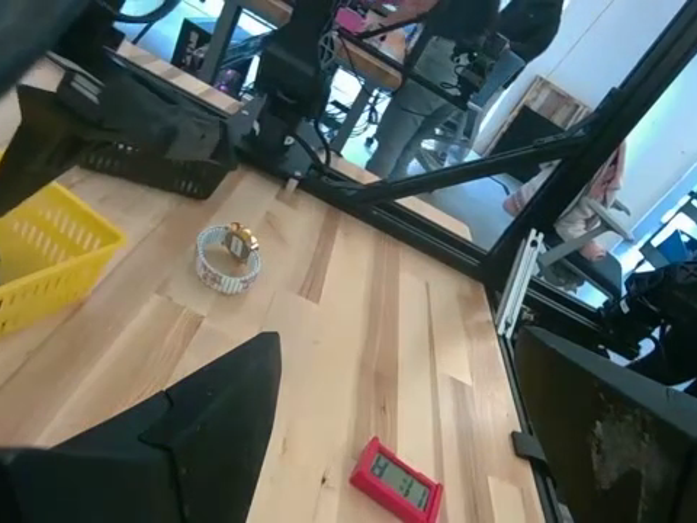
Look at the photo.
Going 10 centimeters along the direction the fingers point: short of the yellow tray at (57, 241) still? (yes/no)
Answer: yes
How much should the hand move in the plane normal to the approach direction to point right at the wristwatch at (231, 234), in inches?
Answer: To line the gripper up with the wristwatch at (231, 234) in its own frame, it should move 5.2 inches to the left and 2.6 inches down.
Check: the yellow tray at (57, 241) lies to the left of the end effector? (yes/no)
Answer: yes
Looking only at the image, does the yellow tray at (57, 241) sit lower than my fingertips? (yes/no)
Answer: No.
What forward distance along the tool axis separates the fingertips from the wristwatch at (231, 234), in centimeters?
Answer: About 32.0 centimeters along the axis.
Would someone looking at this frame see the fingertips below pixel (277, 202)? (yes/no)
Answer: Yes.
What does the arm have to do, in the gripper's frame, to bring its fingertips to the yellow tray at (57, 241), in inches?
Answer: Shift 8.8 inches to the left, 1.6 inches down and 8.5 inches forward.
